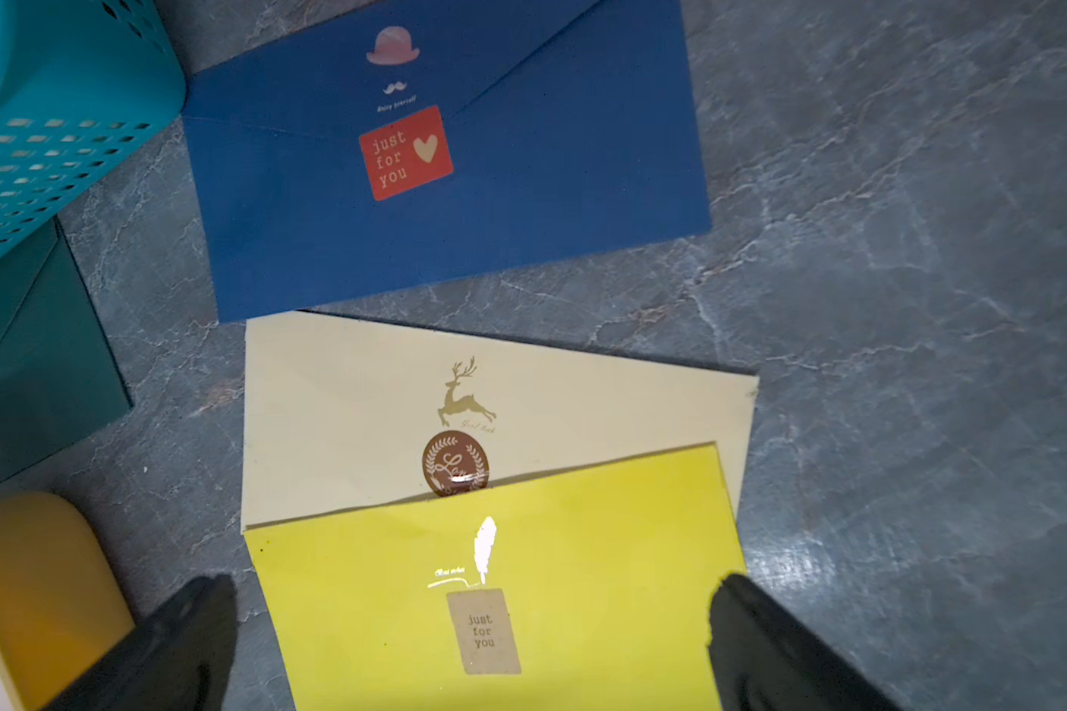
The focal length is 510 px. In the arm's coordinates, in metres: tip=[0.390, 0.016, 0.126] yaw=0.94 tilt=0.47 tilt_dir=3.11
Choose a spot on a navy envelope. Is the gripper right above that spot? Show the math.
Navy envelope: at (544, 196)
Spot straight below the gripper: (555, 422)
Error right in the picture: about -0.005 m
Error up in the picture: about 0.084 m
Picture right, in the arm's axes = (cos(yaw), sin(yaw)) = (cos(0.94), sin(0.94)) = (0.590, 0.808)
Picture up, in the arm's axes = (-sin(yaw), cos(yaw)) = (-0.808, 0.590)
Move = error right * picture right + error up * picture up = -0.005 * (0.590, 0.808) + 0.084 * (-0.808, 0.590) = (-0.071, 0.046) m
Goal = tip + move = (0.390, 0.016) + (-0.071, 0.046) = (0.319, 0.062) m
Distance to move = sqrt((-0.071)^2 + 0.046^2) = 0.085 m
Lined up (within 0.02 m)? 0.085 >= 0.02, so no
